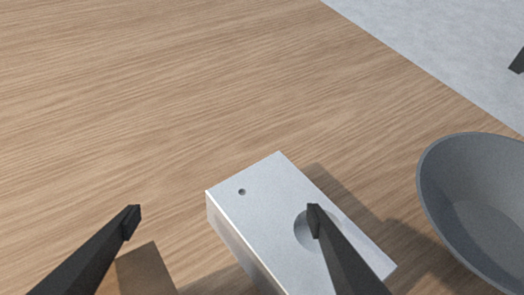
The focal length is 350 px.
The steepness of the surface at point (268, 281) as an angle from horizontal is 90 deg.
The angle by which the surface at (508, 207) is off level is 51 deg.
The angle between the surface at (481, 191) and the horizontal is 51 deg.
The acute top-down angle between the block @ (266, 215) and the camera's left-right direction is 52 deg.
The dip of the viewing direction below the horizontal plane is 48 deg.
